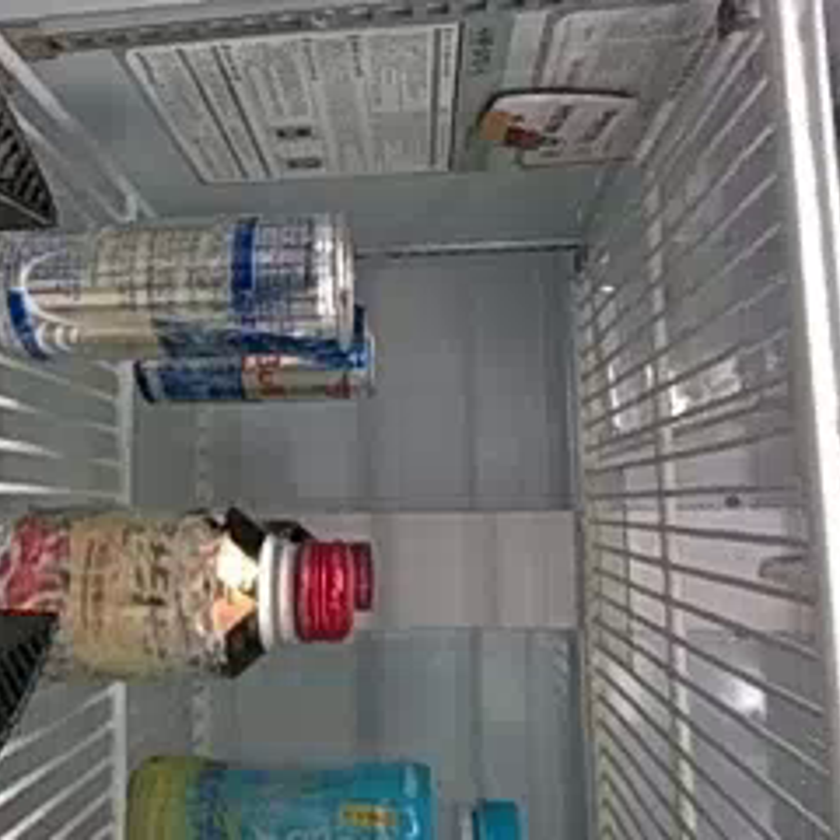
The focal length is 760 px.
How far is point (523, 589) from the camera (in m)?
0.535
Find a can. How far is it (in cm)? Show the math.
Position in the image: (232, 285)
Edges: (168, 223), (172, 356)
Size in the image = √((172 − 168)² + (356 − 223)²) = 133 px
Real size ≈ 4.9 cm
Depth = focal length × real size ÷ size in the image = 760 × 4.9 ÷ 133 = 28.0 cm
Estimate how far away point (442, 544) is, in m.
0.548
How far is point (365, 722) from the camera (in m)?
0.564
